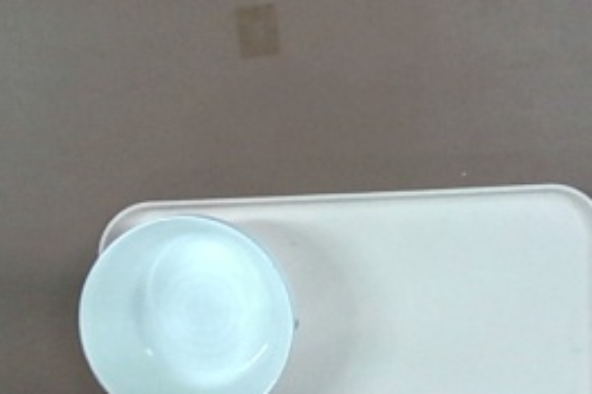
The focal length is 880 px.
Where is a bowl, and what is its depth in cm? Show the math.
Position in the image: (187, 318)
Opposite edges: (79, 321), (293, 321)
Span in pixels = 293 - 79 = 214 px
Real span ≈ 11.8 cm
Distance from the camera = focal length * real span / span in pixels = 880 * 11.8 / 214 = 48.5 cm
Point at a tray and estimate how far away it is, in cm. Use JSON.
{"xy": [464, 361], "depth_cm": 53.6}
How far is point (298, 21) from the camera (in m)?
0.514
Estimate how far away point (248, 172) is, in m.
0.527
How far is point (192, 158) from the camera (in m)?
0.527
